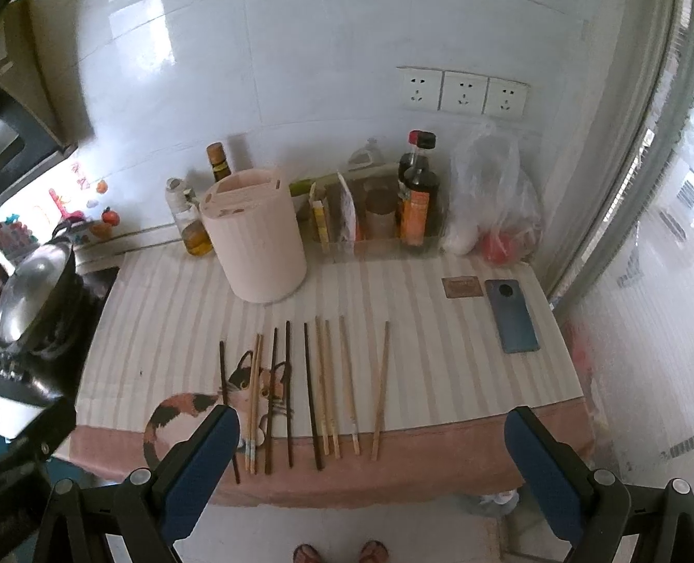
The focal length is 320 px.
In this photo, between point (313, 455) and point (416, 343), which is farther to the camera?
point (416, 343)

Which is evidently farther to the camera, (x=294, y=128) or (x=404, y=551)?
(x=404, y=551)

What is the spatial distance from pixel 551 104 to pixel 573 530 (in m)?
0.674

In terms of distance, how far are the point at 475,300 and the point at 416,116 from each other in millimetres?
352

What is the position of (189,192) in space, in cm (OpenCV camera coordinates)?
(-30.5, -17.8, 55.0)

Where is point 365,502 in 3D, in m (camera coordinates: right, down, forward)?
(0.021, 0.317, 0.382)

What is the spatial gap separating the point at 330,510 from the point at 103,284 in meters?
1.010

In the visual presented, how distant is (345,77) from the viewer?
45.9 cm

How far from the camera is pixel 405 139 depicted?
552 mm

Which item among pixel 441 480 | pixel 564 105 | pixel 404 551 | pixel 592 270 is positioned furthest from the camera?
pixel 404 551

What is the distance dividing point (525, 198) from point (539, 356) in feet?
0.965

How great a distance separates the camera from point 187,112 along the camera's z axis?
474mm

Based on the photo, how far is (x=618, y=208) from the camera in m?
0.412

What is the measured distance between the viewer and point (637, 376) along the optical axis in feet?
1.242

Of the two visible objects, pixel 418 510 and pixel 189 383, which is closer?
pixel 189 383

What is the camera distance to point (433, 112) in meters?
0.510

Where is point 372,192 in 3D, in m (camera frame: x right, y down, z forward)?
(0.044, -0.164, 0.570)

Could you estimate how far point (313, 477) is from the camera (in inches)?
14.58

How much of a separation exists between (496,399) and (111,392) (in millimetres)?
682

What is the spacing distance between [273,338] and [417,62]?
52.1 centimetres

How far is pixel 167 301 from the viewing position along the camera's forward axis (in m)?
0.580

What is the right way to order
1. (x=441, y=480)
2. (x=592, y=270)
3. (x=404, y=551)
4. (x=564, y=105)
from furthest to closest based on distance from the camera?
(x=404, y=551) > (x=592, y=270) > (x=564, y=105) > (x=441, y=480)

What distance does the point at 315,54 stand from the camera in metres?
0.422
